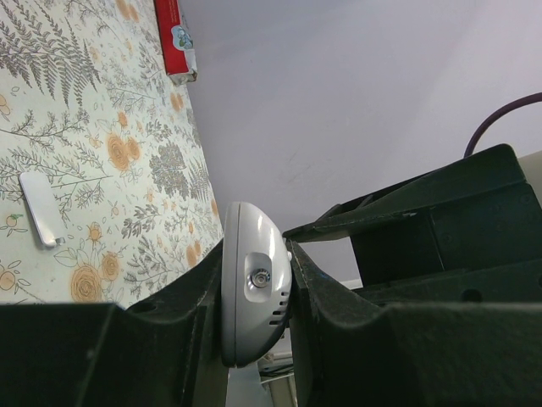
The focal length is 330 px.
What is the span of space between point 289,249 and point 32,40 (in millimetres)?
322

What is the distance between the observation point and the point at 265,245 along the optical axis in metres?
0.089

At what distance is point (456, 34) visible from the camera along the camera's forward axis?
71.0 cm

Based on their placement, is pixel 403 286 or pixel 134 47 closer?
pixel 403 286

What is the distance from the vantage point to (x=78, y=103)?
34.0 centimetres

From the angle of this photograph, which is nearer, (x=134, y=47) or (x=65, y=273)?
(x=65, y=273)

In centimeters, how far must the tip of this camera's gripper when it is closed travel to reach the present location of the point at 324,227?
3.2

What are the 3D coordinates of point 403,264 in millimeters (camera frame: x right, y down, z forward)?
(83, 34, 198)

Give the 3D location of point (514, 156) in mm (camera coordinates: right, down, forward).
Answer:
(123, -25, 162)

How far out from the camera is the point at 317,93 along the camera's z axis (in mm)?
765

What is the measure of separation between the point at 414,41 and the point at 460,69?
0.117m

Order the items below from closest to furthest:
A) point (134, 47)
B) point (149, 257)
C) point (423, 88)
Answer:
point (149, 257) < point (134, 47) < point (423, 88)

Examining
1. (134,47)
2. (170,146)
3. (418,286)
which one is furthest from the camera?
(170,146)

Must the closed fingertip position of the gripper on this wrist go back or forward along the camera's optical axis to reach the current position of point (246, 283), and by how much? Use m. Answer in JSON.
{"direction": "back", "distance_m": 0.064}

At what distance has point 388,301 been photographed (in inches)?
6.04

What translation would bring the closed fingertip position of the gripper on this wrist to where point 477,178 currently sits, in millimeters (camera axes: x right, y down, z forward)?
(109, -32, 17)

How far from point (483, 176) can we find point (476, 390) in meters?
0.167

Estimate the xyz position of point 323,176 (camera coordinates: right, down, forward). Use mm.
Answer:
(141, -70, 786)

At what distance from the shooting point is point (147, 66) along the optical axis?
0.546 m

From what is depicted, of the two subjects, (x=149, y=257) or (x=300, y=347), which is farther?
(x=149, y=257)

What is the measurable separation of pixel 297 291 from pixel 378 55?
781 millimetres

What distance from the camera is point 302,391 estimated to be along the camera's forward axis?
0.082m

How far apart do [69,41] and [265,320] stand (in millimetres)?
391

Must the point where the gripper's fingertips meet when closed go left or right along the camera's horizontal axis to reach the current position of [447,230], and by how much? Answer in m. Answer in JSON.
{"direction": "right", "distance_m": 0.103}

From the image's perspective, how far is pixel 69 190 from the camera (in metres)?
0.300

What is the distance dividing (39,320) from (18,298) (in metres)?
0.247

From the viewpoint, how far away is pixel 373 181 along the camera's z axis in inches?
30.39
